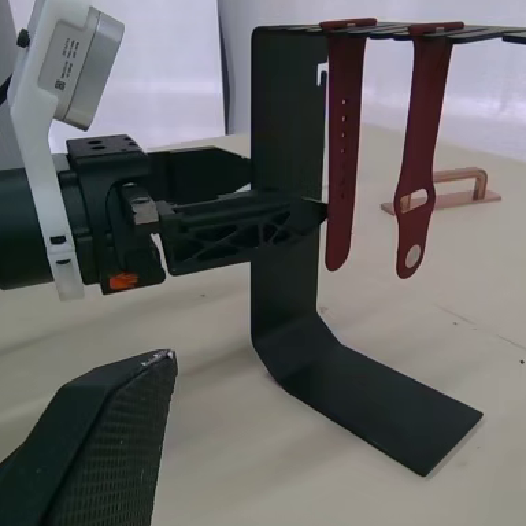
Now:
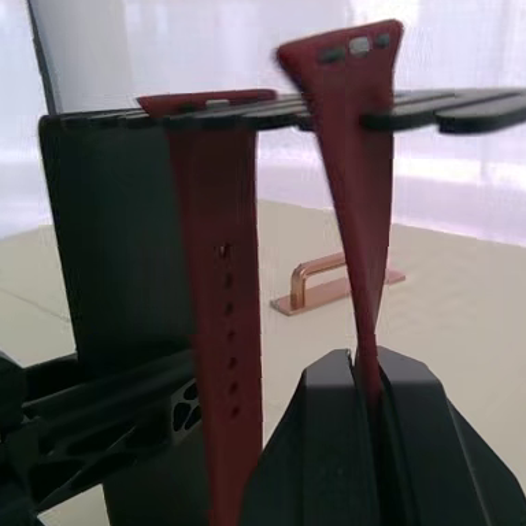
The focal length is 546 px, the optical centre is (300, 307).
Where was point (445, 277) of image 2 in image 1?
out of view
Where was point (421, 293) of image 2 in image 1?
[509, 212]
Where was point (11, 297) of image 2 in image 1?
hidden
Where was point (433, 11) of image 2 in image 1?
out of view
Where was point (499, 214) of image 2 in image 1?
out of view
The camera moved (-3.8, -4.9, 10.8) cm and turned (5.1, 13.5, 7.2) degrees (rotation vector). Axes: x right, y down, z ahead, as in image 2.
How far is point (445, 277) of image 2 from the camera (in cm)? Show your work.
Same point in image 1: out of view, so can't triangulate
Depth ≈ 49.4 cm
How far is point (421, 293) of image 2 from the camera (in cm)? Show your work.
Same point in image 1: (509, 212)
Lens distortion: small
With the camera's turn undone = (509, 212) rotated by (-5.1, -13.5, -7.2) degrees = (361, 250)
Disparity in x = 361 − 421 = -60 px
Pixels from centre = 361 − 300 = 61 px
Depth = (focal length × move right − pixels from centre × move ahead) / disparity = (546 × (-3.8) − 61 × 10.8) / (-60) = (-2074.8 − 658.8) / (-60) = -2733.6 / (-60) = 45.6 cm
